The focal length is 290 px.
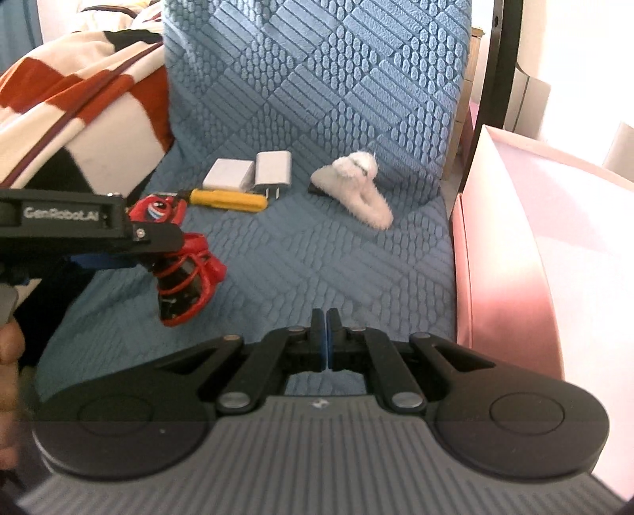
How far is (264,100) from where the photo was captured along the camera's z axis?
1.011ft

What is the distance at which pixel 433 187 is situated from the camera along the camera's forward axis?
12.34 inches

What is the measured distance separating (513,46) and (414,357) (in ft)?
0.986

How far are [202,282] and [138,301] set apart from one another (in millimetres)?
105

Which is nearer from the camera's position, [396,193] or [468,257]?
[468,257]

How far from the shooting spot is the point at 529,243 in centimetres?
12.1

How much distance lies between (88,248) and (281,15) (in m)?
0.291

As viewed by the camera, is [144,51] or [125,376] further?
[144,51]

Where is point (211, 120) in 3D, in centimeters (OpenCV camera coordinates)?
(-14.1, -16.5, 32.9)

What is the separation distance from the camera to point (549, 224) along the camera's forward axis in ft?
0.889

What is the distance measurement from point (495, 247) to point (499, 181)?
4.9 centimetres

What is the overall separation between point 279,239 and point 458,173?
22.0 cm

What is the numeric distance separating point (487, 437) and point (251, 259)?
0.257m

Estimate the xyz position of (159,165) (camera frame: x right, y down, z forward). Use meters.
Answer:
(-0.224, -0.115, 0.345)

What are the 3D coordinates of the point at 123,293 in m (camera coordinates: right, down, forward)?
(-0.198, 0.044, 0.239)

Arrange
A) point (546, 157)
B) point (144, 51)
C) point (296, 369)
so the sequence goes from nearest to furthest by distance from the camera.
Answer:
point (296, 369)
point (546, 157)
point (144, 51)

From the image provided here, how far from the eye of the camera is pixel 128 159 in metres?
0.300

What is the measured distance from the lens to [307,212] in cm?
32.3

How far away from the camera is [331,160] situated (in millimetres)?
339

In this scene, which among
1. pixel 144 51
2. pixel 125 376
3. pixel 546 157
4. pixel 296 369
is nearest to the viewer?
pixel 125 376

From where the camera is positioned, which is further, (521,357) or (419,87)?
(419,87)

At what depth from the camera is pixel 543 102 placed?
0.738m

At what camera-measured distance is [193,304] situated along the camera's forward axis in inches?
7.36
